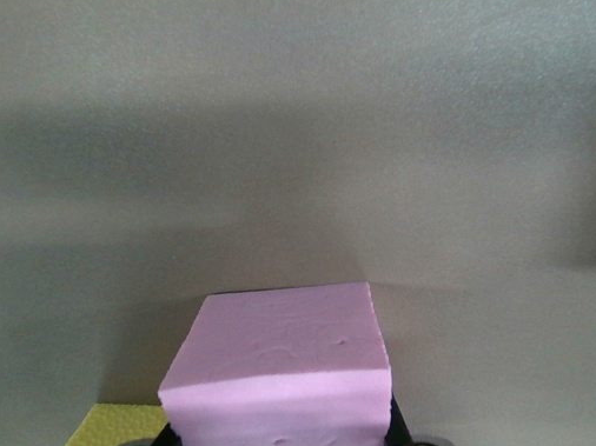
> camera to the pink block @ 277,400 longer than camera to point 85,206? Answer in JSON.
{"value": false}
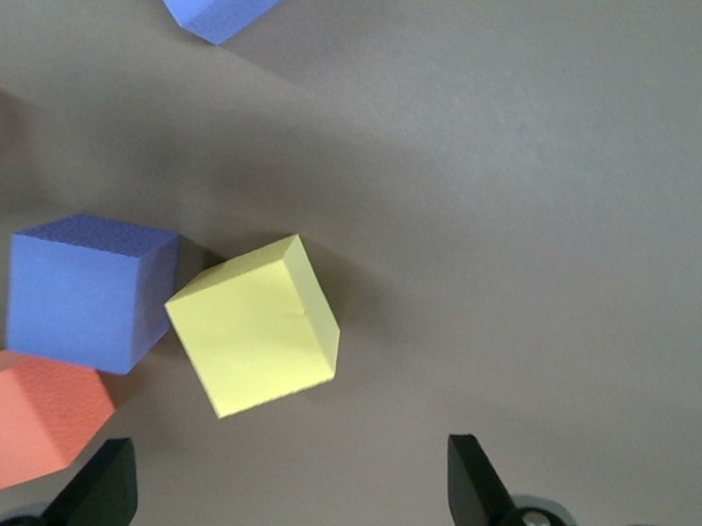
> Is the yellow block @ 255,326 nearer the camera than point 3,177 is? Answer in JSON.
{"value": true}
